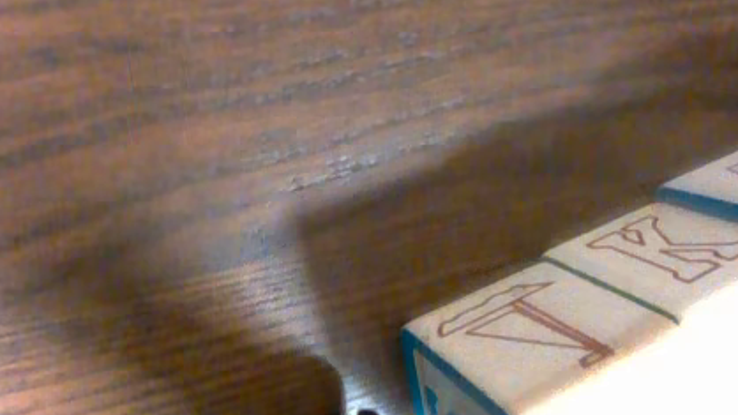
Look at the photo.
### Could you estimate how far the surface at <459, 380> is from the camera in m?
0.081m

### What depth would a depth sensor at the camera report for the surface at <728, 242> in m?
0.096m

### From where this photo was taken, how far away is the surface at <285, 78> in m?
0.078m

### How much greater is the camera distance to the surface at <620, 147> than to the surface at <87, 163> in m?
0.040m

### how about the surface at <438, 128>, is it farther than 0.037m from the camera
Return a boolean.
true

